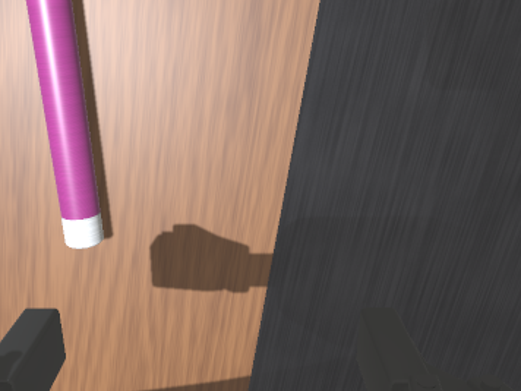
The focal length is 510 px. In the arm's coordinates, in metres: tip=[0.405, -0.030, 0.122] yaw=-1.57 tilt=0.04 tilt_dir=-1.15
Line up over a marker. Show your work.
Marker: pixel (60, 81)
Spot straight below the gripper: (215, 212)
Error right in the image ~ -0.063 m
Error up in the image ~ 0.067 m
Image right, in the arm's axes = (cos(yaw), sin(yaw)) = (cos(-1.57), sin(-1.57)) = (0.001, -1.000)
Image up, in the arm's axes = (-sin(yaw), cos(yaw)) = (1.000, 0.001)
Move = error right * image right + error up * image up = -0.063 * (0.001, -1.000) + 0.067 * (1.000, 0.001) = (0.067, 0.063) m
Goal = tip + move = (0.405, -0.030) + (0.067, 0.063) = (0.472, 0.033) m
Distance to move = sqrt(0.067**2 + 0.063**2) = 0.092 m
Lined up to begin with (within 0.02 m)? 0.092 >= 0.02, so no
